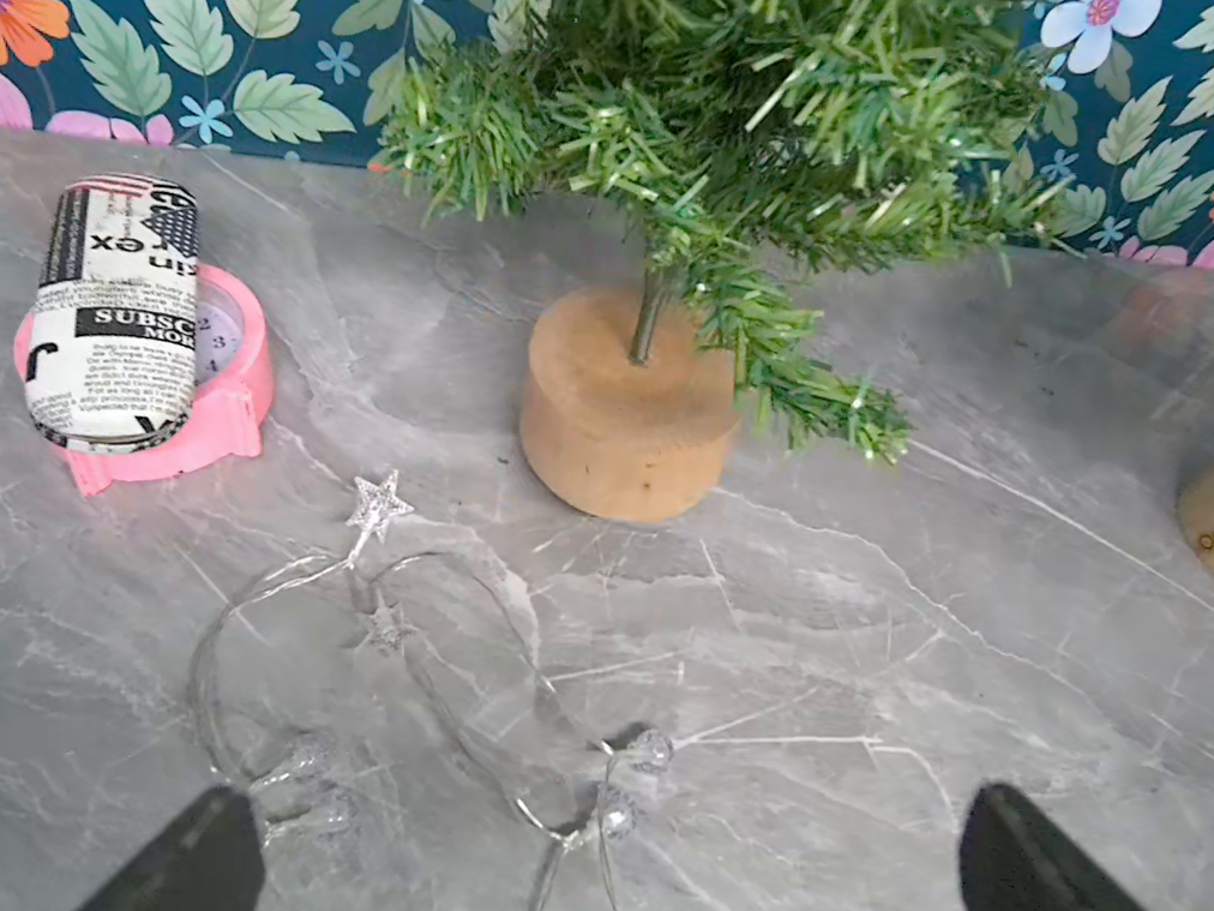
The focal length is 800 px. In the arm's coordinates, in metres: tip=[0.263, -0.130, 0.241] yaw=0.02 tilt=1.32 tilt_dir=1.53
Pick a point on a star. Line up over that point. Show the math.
Star: at (379, 496)
Spot straight below the gripper: below the image
Gap right in the image ≈ -0.069 m
Gap up in the image ≈ 0.205 m
Image right, in the arm's axes = (cos(yaw), sin(yaw)) = (cos(0.02), sin(0.02)) = (1.000, 0.020)
Image up, in the arm's axes = (-sin(yaw), cos(yaw)) = (-0.020, 1.000)
Move = gap right * image right + gap up * image up = -0.069 * (1.000, 0.020) + 0.205 * (-0.020, 1.000) = (-0.073, 0.204) m
New position = tip + move = (0.263, -0.130) + (-0.073, 0.204) = (0.190, 0.074) m
Distance to move = sqrt((-0.073)^2 + 0.204^2) = 0.217 m
Lined up already (within 0.02 m)? 0.217 >= 0.02, so no
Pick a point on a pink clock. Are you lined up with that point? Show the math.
Pink clock: at (220, 431)
Spot straight below the gripper: below the image
Gap right in the image ≈ -0.147 m
Gap up in the image ≈ 0.227 m
Image right, in the arm's axes = (cos(yaw), sin(yaw)) = (cos(0.02), sin(0.02)) = (1.000, 0.020)
Image up, in the arm's axes = (-sin(yaw), cos(yaw)) = (-0.020, 1.000)
Move = gap right * image right + gap up * image up = -0.147 * (1.000, 0.020) + 0.227 * (-0.020, 1.000) = (-0.152, 0.224) m
New position = tip + move = (0.263, -0.130) + (-0.152, 0.224) = (0.111, 0.094) m
Distance to move = sqrt((-0.152)^2 + 0.224^2) = 0.271 m
Lined up (within 0.02 m)? 0.271 >= 0.02, so no
